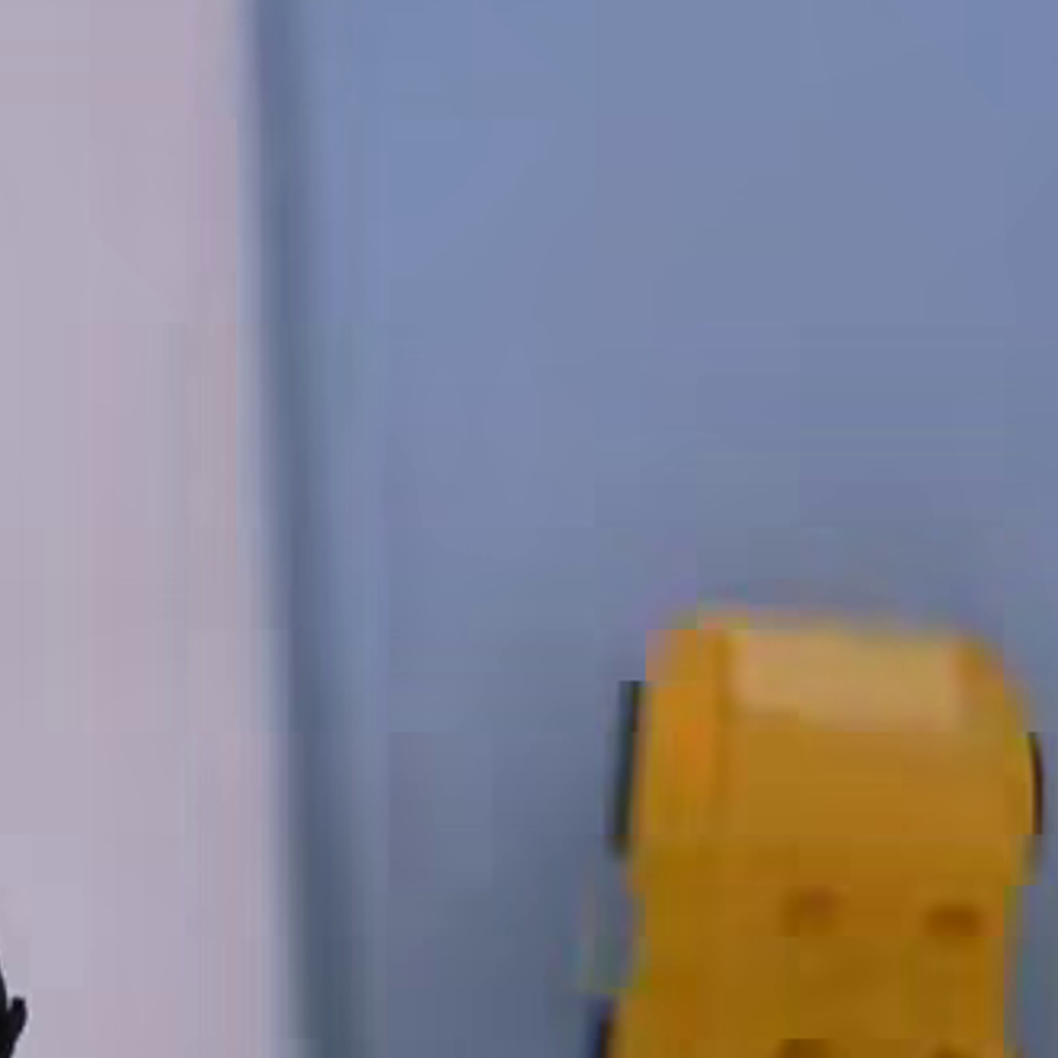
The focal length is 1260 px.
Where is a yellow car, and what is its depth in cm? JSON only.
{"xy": [832, 781], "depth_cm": 15.8}
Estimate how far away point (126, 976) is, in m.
0.208
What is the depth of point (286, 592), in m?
0.224
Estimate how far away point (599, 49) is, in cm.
25.0
